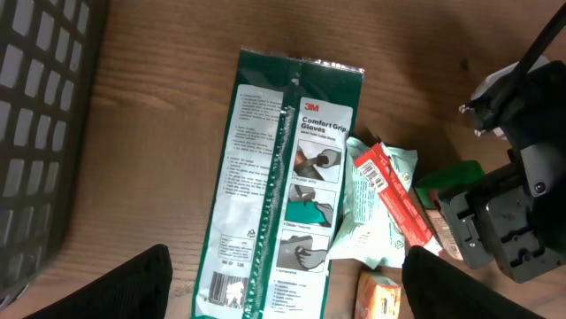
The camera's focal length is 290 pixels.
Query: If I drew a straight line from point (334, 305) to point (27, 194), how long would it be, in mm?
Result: 296
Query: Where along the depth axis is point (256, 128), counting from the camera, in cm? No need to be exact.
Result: 30
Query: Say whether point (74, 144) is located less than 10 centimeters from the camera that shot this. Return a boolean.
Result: false
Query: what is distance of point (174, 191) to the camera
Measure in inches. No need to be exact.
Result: 12
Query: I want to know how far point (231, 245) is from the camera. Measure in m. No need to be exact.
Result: 0.29
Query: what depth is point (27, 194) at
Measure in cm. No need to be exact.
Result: 22
